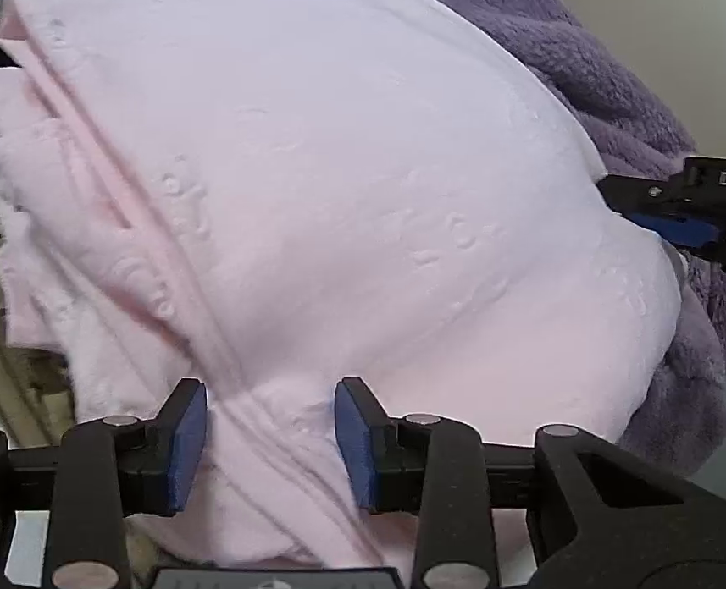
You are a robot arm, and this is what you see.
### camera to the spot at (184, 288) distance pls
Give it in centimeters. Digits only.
13.2

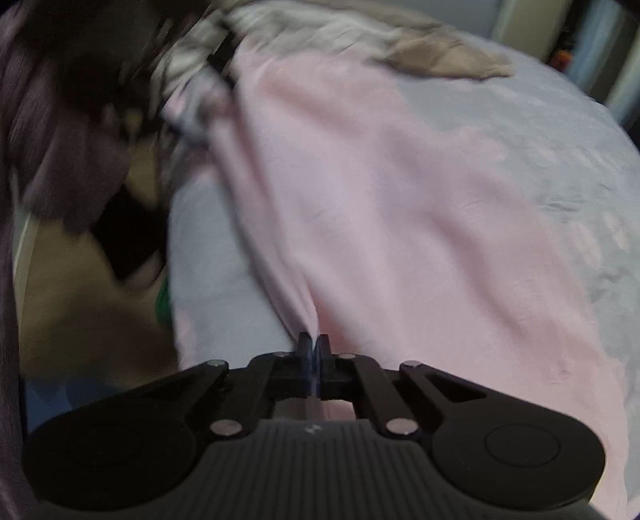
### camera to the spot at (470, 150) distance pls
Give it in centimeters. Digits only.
29.1

